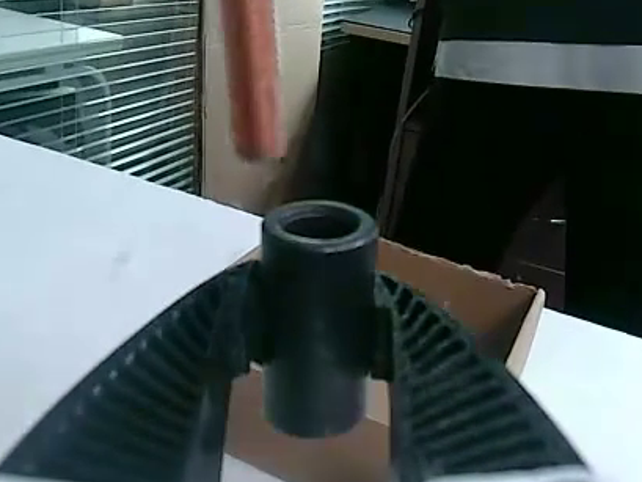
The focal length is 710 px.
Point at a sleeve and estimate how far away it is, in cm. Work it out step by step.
Location: (321, 314)
Endpoints: (315, 201), (315, 437)
Apparent span = 437 - 201 = 236 px
Real span ≈ 4.5 cm
Depth = focal length · real span / apparent span = 710 · 4.5 / 236 = 13.5 cm
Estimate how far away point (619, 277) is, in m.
0.828
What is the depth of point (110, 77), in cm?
101.2
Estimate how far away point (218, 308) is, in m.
0.118
